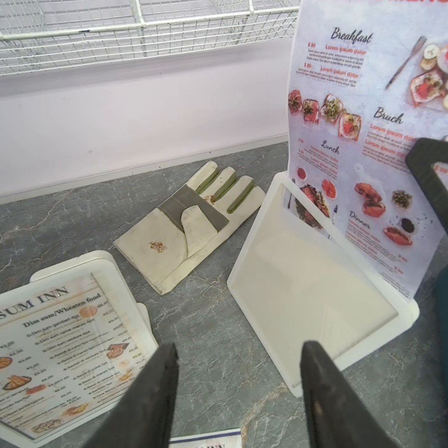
Someone directly in front of the camera, looking back at it, wants to face the white plastic menu holder at pixel (24, 370). Should they turn right or left? Answer: right
If the camera had to dodge the white plastic menu holder at pixel (24, 370), which way should it dodge, right or left? Answer: right
